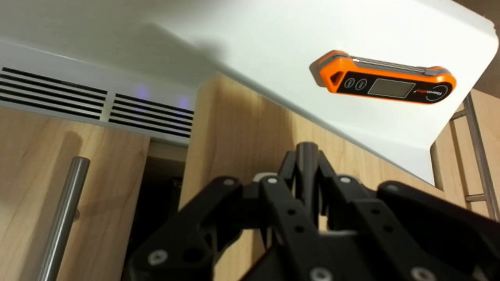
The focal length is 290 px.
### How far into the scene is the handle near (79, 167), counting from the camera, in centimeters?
20.7cm

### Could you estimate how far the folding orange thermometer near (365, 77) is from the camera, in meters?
0.288m

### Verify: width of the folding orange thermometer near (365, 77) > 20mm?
yes

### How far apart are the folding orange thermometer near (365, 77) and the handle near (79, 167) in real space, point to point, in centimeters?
26.6cm

